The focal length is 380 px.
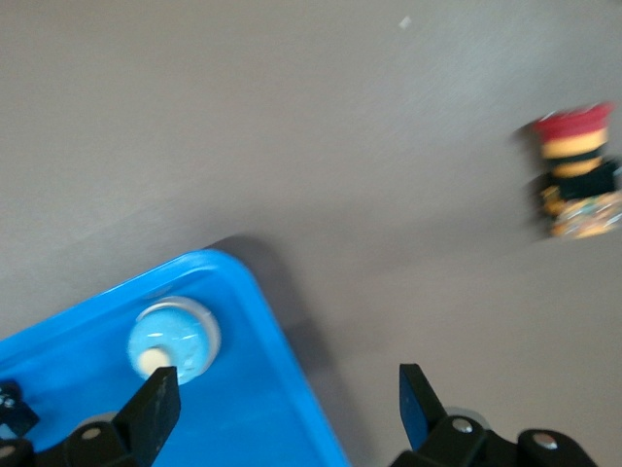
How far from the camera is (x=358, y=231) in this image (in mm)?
272

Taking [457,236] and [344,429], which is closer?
[457,236]

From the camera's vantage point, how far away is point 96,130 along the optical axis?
10.80 inches

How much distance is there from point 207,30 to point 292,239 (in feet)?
0.512

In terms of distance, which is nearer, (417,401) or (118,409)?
(417,401)

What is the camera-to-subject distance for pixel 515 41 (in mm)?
241

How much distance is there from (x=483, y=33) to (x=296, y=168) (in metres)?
0.150

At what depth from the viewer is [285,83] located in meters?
0.258

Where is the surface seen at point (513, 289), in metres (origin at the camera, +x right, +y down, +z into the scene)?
(0.145, 0.039, 0.270)

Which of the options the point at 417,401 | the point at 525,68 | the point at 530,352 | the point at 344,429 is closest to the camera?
the point at 417,401

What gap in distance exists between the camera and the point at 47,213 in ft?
0.948

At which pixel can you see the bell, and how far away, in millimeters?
(175, 338), 257 millimeters

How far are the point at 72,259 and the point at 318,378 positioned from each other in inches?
8.48

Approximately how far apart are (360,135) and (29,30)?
0.246 m

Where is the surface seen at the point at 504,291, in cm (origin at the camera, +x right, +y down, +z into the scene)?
(13.9, 4.1, 27.1)

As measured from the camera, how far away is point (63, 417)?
0.318 meters

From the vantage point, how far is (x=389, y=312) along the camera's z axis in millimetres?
281

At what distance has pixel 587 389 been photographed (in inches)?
10.98
